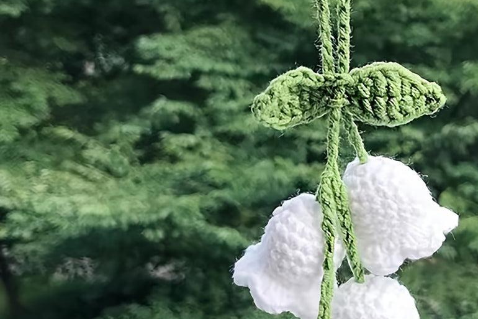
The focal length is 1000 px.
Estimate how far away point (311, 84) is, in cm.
36.0
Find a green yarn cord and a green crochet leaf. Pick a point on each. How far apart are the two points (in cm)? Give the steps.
Green yarn cord: pixel (330, 242), depth ≈ 35.6 cm
Green crochet leaf: pixel (391, 94), depth ≈ 35.0 cm
Difference in the image plane ≈ 5.6 cm
Depth difference = 35.6 − 35.0 = 0.6 cm
Total distance = √(difference in the image plane² + depth difference²) = √(5.6² + 0.6²) = 5.6 cm
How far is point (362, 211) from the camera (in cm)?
36.6
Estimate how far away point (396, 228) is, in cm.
36.5
